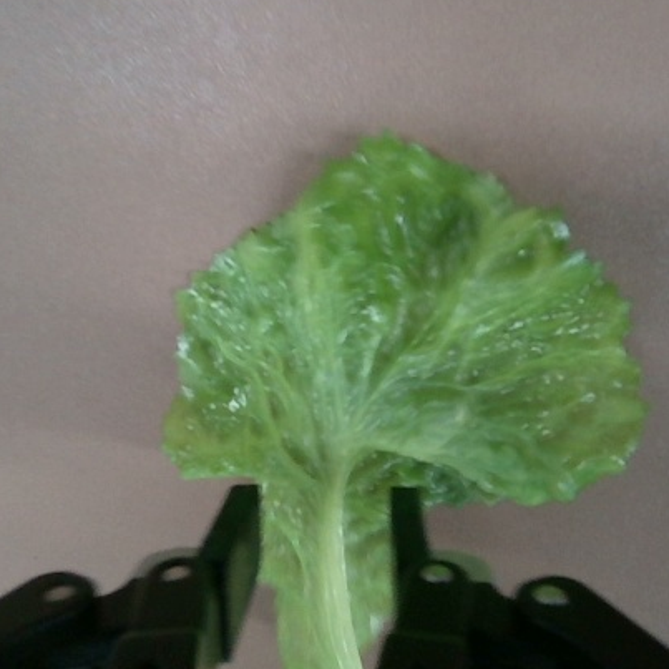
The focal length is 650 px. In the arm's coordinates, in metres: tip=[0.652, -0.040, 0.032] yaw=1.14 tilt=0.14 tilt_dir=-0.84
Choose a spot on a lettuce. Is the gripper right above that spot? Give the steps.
Lettuce: pixel (405, 347)
Spot straight below the gripper: (330, 502)
Offset right in the picture: about 0.022 m
Offset up in the picture: about 0.046 m
Picture right, in the arm's axes = (cos(yaw), sin(yaw)) = (cos(1.14), sin(1.14)) = (0.418, 0.909)
Picture up, in the arm's axes = (-sin(yaw), cos(yaw)) = (-0.909, 0.418)
Move = offset right * picture right + offset up * picture up = 0.022 * (0.418, 0.909) + 0.046 * (-0.909, 0.418) = (-0.033, 0.039) m
New position = tip + move = (0.652, -0.040) + (-0.033, 0.039) = (0.619, -0.001) m
Distance to move = sqrt((-0.033)^2 + 0.039^2) = 0.051 m
Lined up (within 0.02 m)? 0.051 >= 0.02, so no
